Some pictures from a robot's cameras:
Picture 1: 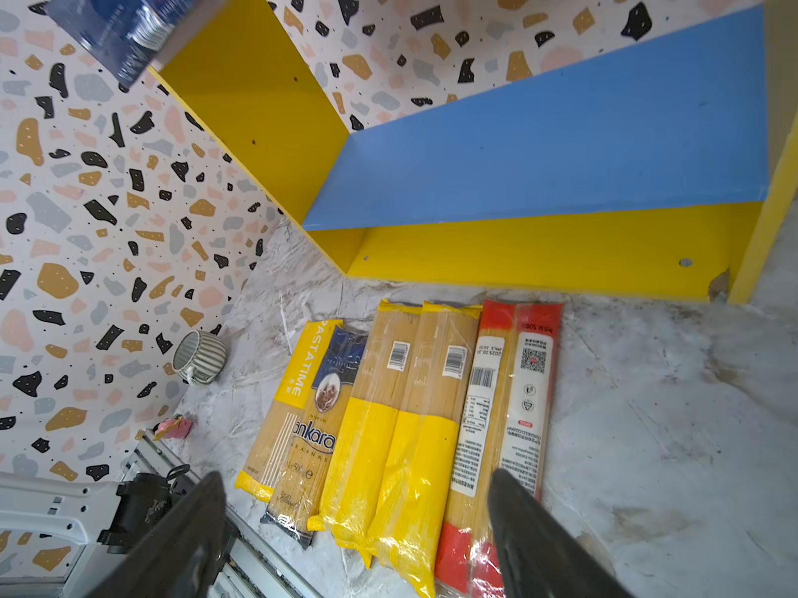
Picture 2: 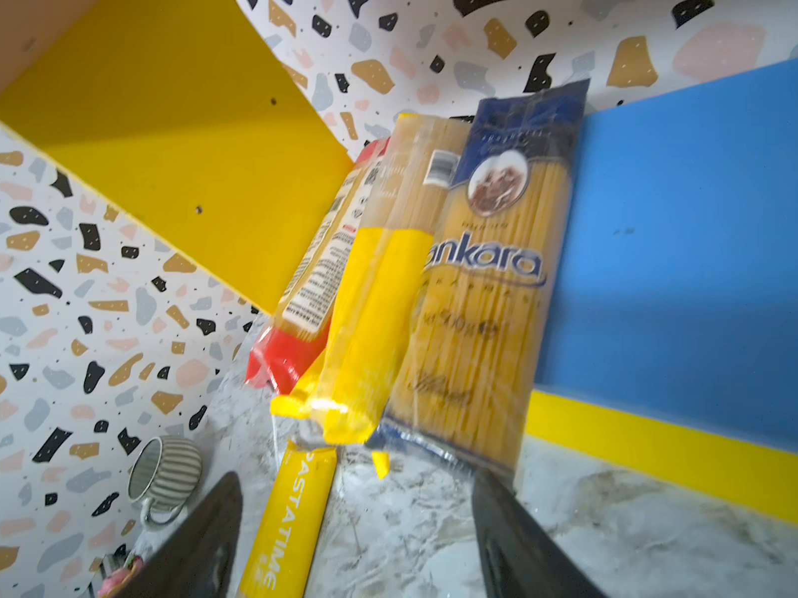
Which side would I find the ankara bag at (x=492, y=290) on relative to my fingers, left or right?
Right.
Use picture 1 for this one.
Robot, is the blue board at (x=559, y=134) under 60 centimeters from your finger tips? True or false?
True.
